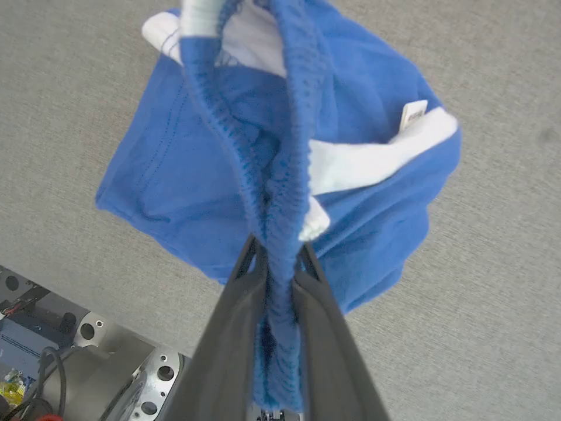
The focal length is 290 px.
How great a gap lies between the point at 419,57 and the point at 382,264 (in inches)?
5.06

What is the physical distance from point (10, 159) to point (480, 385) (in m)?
0.379

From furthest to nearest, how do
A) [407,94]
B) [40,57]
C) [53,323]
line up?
[53,323], [40,57], [407,94]

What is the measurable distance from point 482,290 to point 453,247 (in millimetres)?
37

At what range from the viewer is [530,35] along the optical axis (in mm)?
176

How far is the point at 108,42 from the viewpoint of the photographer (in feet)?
0.592

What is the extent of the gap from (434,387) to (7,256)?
0.347 m

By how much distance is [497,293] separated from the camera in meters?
0.196

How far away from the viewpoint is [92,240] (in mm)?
209

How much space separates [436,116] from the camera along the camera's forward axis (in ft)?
0.479

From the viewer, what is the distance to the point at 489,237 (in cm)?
19.0

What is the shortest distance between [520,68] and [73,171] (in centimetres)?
30.0

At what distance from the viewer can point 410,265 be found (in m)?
0.194

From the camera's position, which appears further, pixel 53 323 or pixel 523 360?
pixel 53 323

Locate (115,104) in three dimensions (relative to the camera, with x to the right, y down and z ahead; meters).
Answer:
(-0.110, -0.070, 0.186)

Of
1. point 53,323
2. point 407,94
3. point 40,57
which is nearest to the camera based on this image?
point 407,94

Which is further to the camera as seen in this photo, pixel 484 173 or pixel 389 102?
pixel 484 173

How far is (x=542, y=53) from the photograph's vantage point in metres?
0.177

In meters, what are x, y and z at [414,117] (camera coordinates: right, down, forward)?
(0.069, -0.048, 0.151)

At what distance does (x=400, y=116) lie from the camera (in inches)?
6.23

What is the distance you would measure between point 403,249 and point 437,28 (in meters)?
0.136

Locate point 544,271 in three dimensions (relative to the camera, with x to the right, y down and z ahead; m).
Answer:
(0.174, 0.040, 0.193)

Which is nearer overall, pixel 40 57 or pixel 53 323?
pixel 40 57
